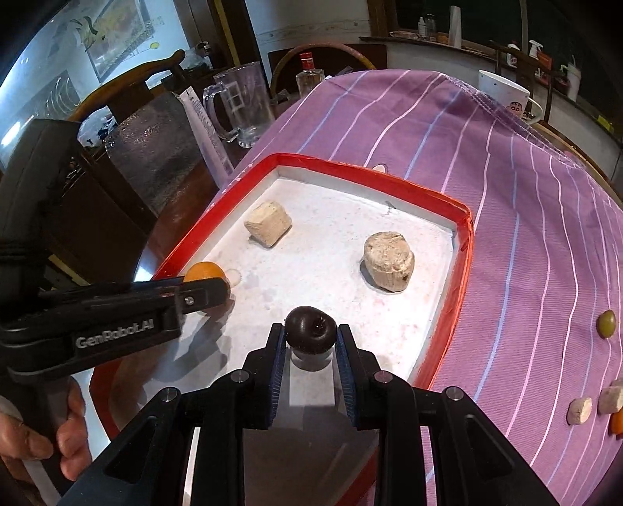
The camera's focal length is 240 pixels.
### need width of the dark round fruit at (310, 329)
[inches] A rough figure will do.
1 inch.

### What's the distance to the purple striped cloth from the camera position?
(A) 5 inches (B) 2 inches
A

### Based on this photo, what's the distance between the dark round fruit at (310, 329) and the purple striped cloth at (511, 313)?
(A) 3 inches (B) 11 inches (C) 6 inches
C

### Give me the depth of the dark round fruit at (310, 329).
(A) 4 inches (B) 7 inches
A

